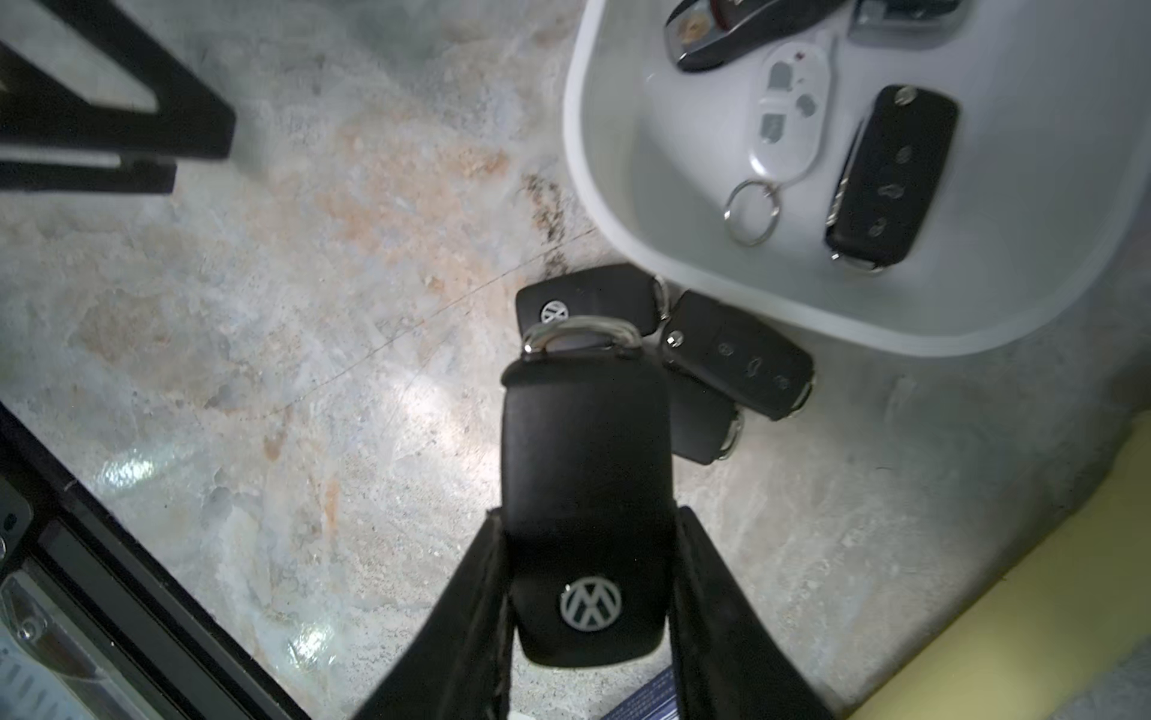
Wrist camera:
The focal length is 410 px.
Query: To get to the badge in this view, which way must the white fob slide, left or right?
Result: left
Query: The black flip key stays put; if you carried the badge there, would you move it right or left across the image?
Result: right
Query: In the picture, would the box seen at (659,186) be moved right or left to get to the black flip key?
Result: right
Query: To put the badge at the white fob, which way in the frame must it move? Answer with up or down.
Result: up
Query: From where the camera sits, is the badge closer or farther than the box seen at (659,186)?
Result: closer
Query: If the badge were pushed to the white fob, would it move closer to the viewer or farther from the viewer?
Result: farther
